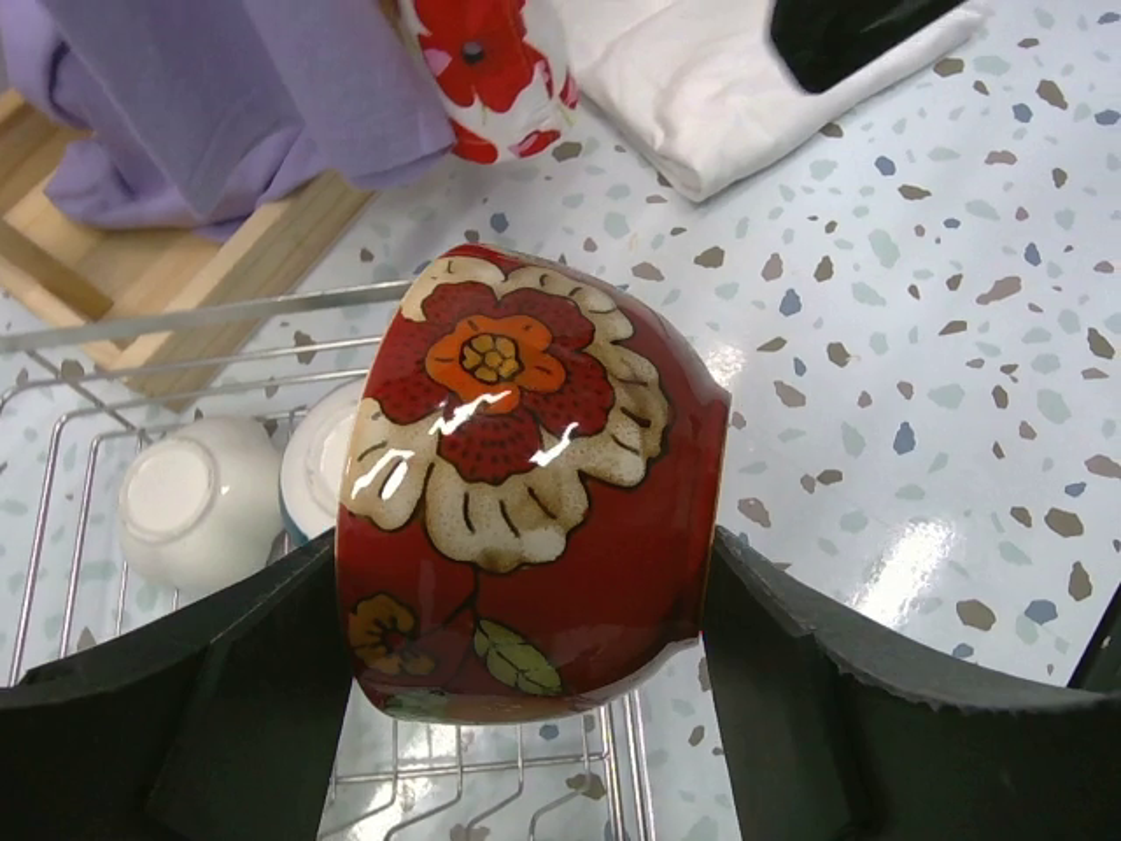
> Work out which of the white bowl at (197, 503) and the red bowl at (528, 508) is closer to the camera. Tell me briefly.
The red bowl is in front.
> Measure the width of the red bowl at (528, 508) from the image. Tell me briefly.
Best guess: 6.6 cm.
